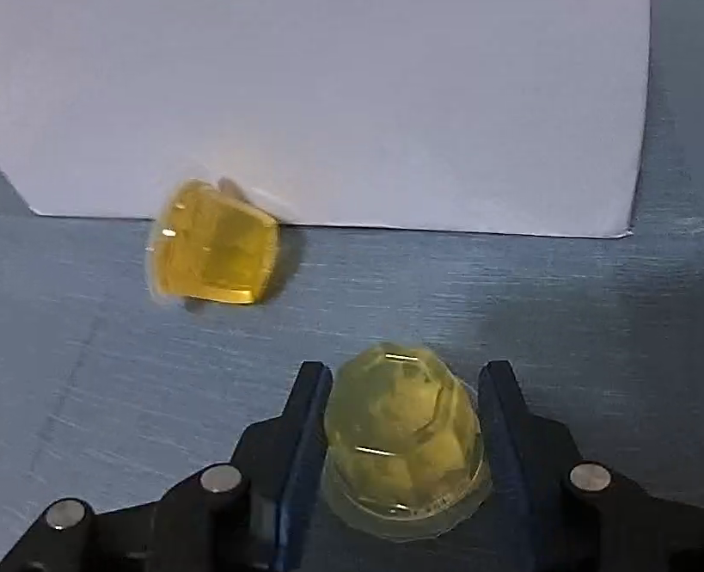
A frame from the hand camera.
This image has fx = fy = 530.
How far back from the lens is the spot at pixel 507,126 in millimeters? Looks like 123 mm.
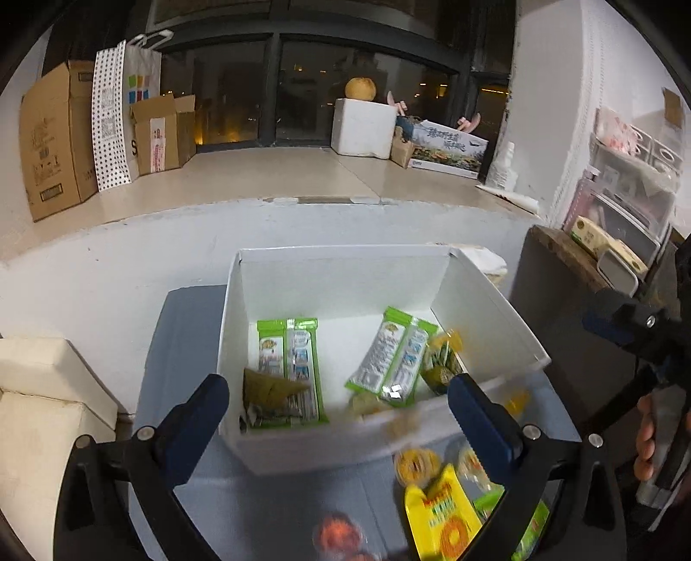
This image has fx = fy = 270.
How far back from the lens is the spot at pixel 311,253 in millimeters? Looks like 301 mm.
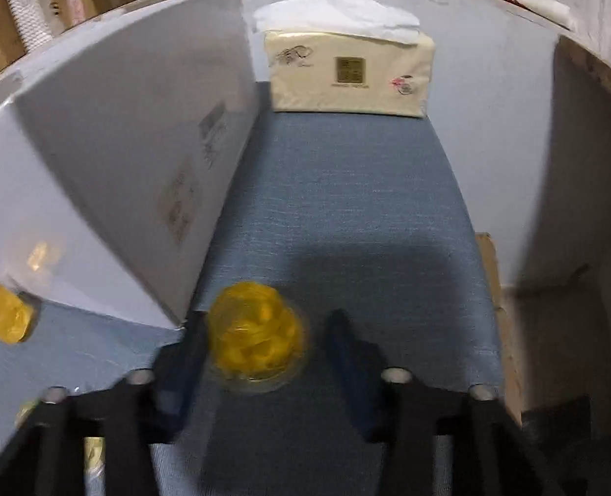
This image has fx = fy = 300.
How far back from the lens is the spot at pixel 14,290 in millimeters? Looks like 132 mm.
